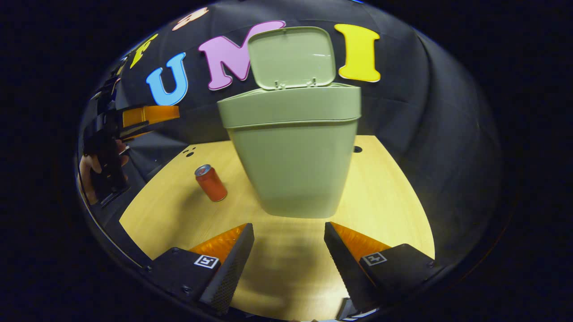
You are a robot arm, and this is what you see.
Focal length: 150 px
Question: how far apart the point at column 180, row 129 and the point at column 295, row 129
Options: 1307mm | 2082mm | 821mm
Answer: 821mm

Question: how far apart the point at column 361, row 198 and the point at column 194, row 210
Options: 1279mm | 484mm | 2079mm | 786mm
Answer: 484mm

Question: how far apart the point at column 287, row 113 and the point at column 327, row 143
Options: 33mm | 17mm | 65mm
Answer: 65mm

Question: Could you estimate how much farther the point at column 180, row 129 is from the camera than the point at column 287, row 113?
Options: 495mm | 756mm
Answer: 495mm

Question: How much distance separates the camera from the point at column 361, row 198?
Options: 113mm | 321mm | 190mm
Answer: 321mm

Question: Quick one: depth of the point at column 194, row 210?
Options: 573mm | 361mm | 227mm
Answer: 361mm

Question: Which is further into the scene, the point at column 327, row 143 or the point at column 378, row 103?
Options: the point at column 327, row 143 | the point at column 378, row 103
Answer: the point at column 378, row 103

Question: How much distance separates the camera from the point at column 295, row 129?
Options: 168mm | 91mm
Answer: 168mm

